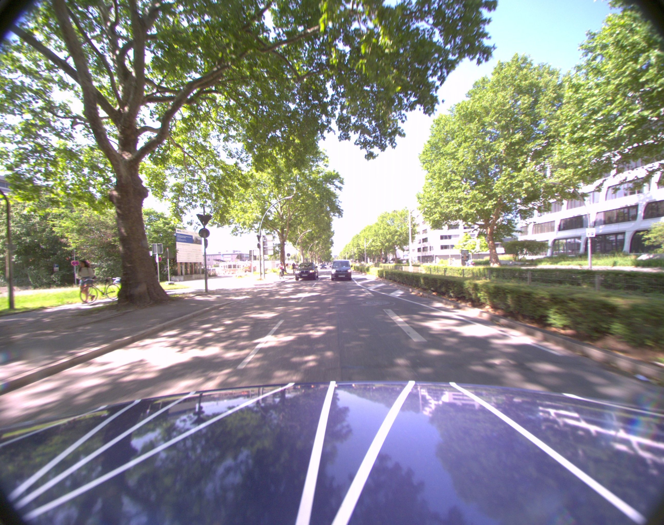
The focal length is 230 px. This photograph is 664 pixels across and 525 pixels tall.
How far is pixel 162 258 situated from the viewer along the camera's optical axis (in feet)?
58.5

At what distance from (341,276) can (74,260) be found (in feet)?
112

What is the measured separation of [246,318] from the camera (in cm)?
759

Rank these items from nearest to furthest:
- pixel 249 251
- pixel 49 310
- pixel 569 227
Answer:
pixel 49 310
pixel 249 251
pixel 569 227

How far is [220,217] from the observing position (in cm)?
1893

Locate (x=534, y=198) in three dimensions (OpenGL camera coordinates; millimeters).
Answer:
(28127, 9360, -32630)

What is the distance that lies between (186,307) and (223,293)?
5.26m

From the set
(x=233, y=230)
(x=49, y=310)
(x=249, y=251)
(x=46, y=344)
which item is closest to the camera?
(x=46, y=344)

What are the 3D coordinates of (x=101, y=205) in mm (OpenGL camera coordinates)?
(-12724, 3265, -12784)

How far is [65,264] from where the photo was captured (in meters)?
28.1

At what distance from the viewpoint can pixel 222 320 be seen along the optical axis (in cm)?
752

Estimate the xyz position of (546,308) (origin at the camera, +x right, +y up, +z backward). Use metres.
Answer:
(4.35, -0.89, -4.76)

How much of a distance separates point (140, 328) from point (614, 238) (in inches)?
2162

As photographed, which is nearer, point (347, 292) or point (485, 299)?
point (485, 299)

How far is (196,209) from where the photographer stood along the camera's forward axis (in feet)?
60.0

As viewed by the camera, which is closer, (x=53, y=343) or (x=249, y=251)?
(x=53, y=343)

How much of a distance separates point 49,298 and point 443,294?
58.2ft

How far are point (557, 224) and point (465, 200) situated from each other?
2951cm

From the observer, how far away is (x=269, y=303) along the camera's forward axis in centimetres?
1020

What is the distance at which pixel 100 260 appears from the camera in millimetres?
26963

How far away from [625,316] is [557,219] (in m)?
54.5

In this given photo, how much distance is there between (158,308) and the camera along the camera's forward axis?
339 inches

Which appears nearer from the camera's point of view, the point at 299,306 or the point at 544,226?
the point at 299,306
